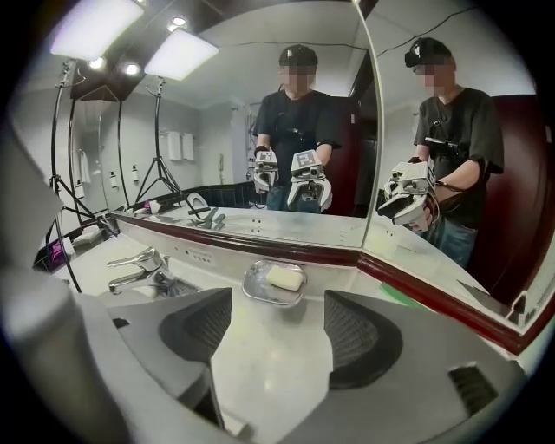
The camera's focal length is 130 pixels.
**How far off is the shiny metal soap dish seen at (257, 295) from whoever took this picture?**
That's 187 mm.

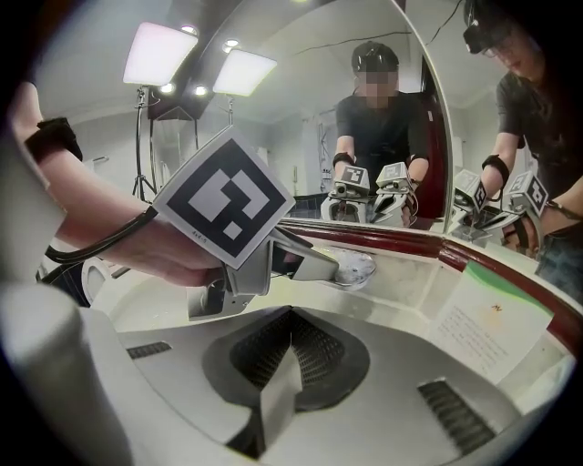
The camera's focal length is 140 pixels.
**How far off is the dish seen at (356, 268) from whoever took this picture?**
That's 186 mm.

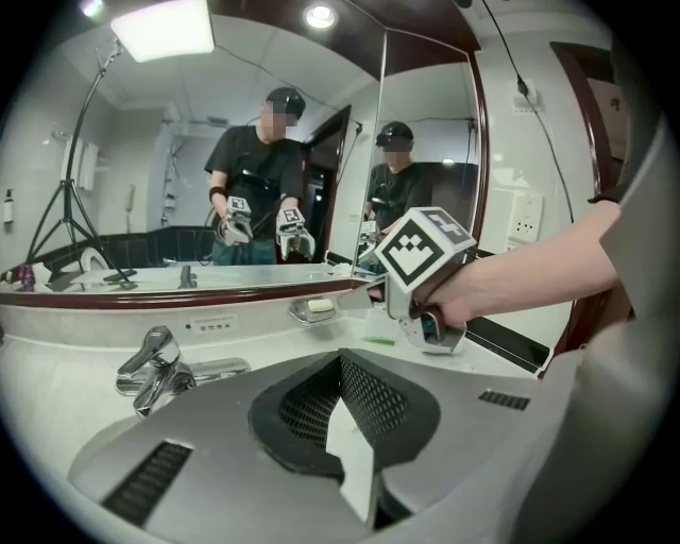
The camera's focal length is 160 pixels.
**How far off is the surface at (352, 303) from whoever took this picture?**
That's 249 mm.

